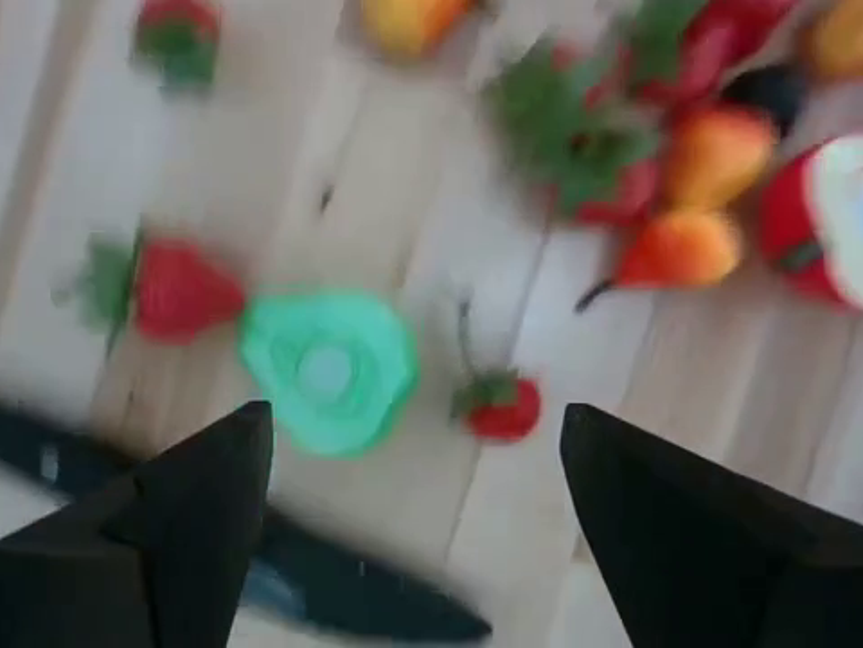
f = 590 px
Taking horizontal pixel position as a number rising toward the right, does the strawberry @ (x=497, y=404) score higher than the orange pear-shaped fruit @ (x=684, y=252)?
No
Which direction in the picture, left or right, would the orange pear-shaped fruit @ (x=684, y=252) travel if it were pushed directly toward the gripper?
Left
